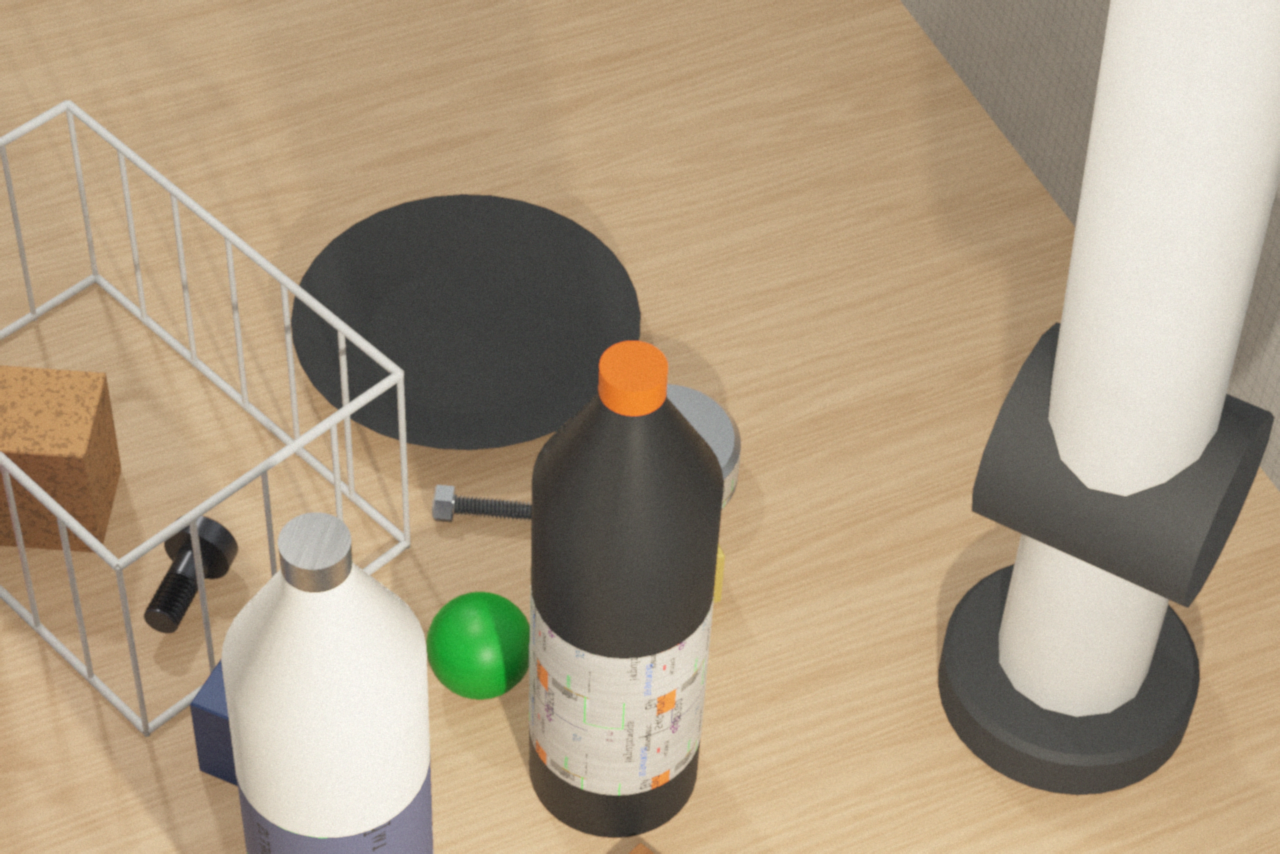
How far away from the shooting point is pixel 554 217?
1.681m

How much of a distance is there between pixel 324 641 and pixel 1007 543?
1.708 feet

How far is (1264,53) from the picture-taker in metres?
1.042

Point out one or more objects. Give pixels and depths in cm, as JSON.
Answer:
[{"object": "bolt", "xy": [183, 571], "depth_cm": 148.8}]

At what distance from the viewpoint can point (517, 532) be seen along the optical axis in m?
1.550

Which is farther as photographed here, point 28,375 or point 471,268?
point 471,268

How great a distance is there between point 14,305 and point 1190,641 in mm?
708

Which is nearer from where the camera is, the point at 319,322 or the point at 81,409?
the point at 81,409

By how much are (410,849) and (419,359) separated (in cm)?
42.0

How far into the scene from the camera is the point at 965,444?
5.261 feet

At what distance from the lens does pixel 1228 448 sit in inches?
50.79

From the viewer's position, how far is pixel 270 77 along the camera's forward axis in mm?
1785

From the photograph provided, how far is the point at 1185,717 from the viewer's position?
1.445m

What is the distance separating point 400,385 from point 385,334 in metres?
0.206

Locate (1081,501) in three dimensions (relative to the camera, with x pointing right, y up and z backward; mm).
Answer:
(207, -35, -1307)

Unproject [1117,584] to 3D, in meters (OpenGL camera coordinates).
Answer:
(0.232, -0.077, -1.355)

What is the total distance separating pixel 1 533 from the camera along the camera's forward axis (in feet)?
4.990

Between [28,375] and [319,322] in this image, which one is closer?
[28,375]
